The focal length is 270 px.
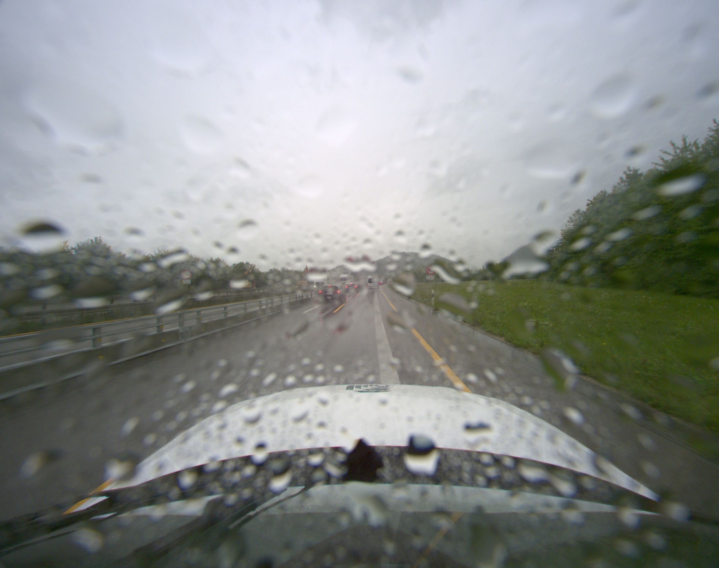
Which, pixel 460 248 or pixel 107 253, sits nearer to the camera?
pixel 460 248

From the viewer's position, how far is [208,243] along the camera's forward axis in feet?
67.8

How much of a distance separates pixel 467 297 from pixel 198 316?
21512mm

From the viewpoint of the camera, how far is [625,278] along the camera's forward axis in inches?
1025

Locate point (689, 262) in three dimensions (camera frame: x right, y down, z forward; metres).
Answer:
(21.60, -1.29, 17.86)

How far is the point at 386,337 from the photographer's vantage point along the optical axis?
7.50 metres

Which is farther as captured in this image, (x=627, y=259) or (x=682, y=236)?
(x=627, y=259)

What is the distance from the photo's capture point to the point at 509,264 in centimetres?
7324

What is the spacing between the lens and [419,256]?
2050 cm

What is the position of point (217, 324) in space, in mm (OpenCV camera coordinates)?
(-4589, 1312, 8422)

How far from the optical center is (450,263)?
785 inches

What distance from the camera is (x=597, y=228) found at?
99.3ft

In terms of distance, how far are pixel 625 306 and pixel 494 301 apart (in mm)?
6675

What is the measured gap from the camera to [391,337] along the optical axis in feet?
24.8

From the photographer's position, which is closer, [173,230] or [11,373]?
[11,373]

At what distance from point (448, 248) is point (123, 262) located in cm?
4712

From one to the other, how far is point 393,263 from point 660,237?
19.6 metres

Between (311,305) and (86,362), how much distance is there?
14152 millimetres

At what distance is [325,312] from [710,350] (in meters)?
17.1

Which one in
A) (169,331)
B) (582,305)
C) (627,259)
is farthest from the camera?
(627,259)

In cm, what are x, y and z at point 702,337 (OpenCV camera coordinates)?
(858, 138, 683)

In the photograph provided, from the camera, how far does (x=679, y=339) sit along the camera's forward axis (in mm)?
6881

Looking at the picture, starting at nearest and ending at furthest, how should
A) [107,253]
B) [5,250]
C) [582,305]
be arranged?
[582,305], [5,250], [107,253]
